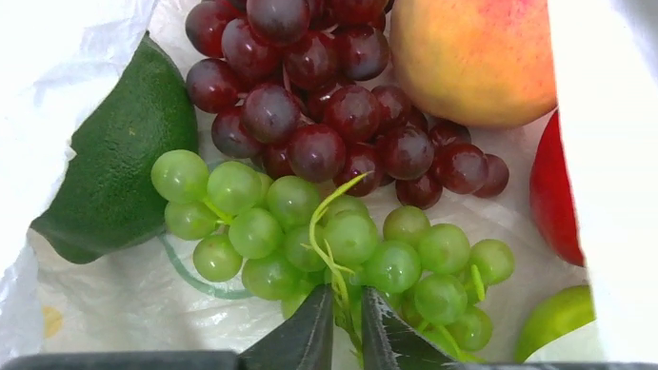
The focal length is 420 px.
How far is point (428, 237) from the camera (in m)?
0.154
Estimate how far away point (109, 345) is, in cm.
17.7
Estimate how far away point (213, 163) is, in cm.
18.4
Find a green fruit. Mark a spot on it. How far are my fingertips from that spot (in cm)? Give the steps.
Where the fingertips would meet: pixel (348, 298), depth ≈ 14.8 cm
Green fruit: pixel (103, 217), depth ≈ 14.4 cm
Ahead = object depth - fingertip depth = 14.4 - 14.8 = -0.4 cm
Right of the fingertips ≈ -8.6 cm
Down from the fingertips ≈ -2.9 cm
Total distance = √(ahead² + right² + down²) = √((-0.4)² + (-8.6)² + (-2.9)²) = 9.1 cm
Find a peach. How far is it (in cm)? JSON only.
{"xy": [470, 36], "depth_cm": 14.4}
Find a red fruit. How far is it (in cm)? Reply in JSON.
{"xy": [551, 207], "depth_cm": 16.6}
